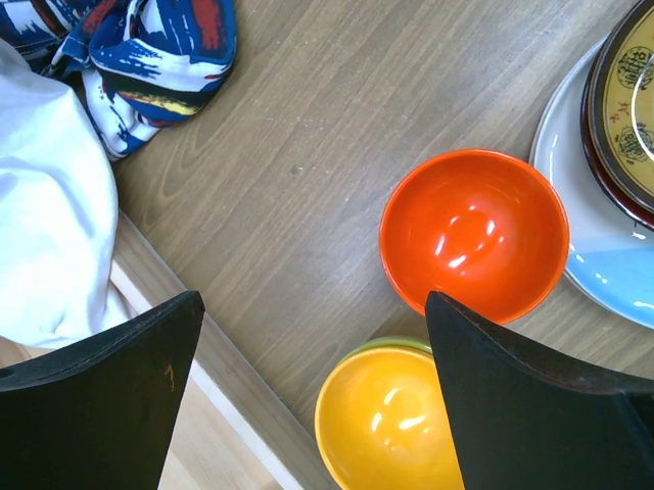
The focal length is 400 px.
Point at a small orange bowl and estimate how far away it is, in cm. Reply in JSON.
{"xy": [473, 229], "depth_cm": 27.1}
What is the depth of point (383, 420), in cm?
28.3
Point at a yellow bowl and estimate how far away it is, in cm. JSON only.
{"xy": [382, 426], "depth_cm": 28.2}
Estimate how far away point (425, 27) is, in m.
0.291
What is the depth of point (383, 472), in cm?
27.4
